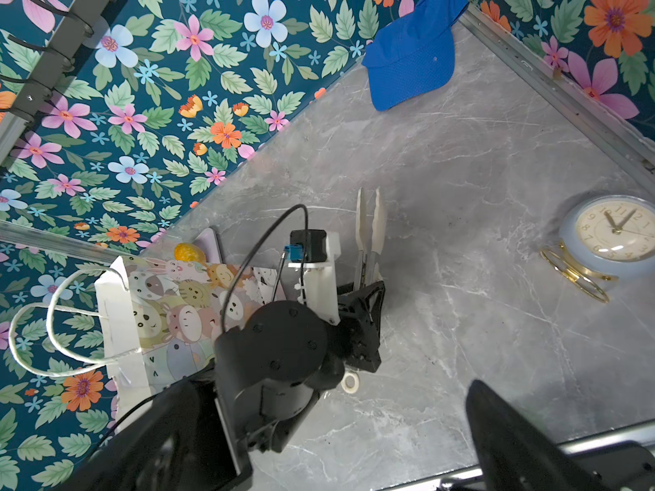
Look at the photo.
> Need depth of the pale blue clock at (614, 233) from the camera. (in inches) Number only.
11.2
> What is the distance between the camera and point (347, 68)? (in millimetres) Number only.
668
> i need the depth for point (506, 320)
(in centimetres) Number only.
35.3
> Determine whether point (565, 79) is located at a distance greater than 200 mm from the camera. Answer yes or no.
yes
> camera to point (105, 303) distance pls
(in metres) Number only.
0.381
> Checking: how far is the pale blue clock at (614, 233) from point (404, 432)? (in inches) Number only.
13.0
